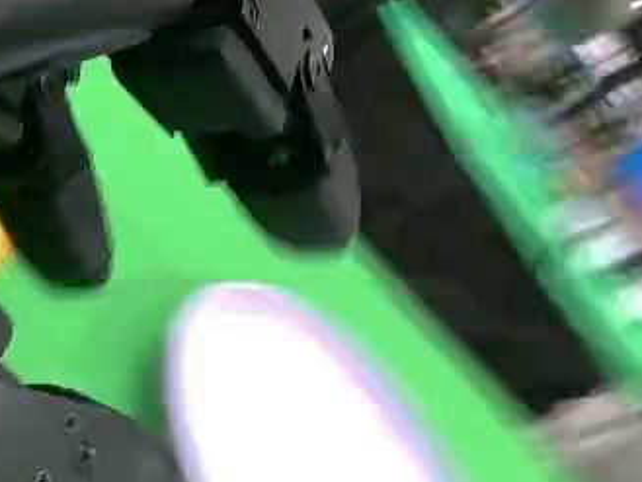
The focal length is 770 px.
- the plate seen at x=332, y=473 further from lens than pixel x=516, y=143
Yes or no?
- No.
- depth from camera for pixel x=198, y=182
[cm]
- Approximately 43.5 centimetres.
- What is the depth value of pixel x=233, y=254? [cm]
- Approximately 41.6 centimetres.
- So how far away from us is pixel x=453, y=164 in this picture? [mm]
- Approximately 995 millimetres.
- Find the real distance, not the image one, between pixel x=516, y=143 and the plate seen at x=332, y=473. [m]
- Approximately 0.999 metres.
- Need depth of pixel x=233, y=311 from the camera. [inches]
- Approximately 13.6 inches.
